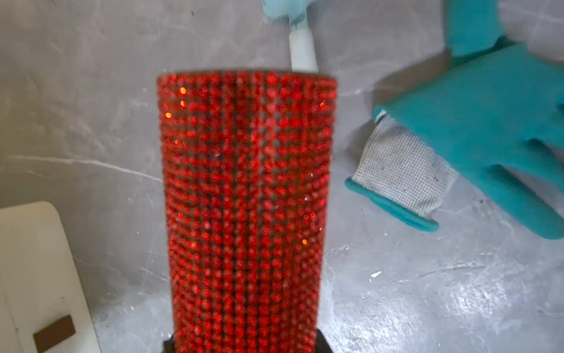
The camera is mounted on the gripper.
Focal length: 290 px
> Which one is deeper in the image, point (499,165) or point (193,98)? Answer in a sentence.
Point (499,165) is the farther one.
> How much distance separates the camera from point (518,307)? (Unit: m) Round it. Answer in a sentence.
It's roughly 0.23 metres from the lens.
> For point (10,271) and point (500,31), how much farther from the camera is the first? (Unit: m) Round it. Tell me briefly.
About 0.04 metres.
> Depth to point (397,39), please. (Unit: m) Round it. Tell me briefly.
0.23 metres or so.
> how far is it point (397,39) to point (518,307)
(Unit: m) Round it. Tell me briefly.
Best guess: 0.19 metres.
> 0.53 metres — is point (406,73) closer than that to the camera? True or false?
true
